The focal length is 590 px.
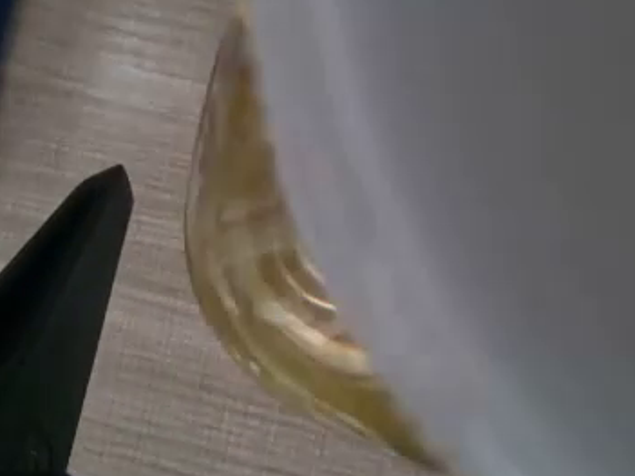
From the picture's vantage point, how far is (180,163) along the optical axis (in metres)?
0.19

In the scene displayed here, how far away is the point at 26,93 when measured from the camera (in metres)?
0.20

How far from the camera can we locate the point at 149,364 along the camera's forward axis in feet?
0.63

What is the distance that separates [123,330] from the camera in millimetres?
193

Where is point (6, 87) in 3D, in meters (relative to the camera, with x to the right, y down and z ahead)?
(-0.106, -0.051, 0.197)

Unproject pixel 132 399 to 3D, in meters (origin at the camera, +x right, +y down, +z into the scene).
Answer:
(-0.060, 0.052, 0.193)

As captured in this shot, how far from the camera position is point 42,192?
0.20 metres

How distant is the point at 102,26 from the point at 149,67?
0.073ft

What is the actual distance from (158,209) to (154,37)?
5.8 centimetres

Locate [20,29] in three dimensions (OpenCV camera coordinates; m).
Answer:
(-0.100, -0.071, 0.195)

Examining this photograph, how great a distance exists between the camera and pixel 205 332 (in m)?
0.19

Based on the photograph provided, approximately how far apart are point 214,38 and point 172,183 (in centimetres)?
5.0

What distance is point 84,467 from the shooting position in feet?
0.63

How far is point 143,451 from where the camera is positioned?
193mm

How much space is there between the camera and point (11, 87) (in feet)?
0.65

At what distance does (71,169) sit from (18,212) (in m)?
0.02

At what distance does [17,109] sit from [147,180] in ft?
0.17
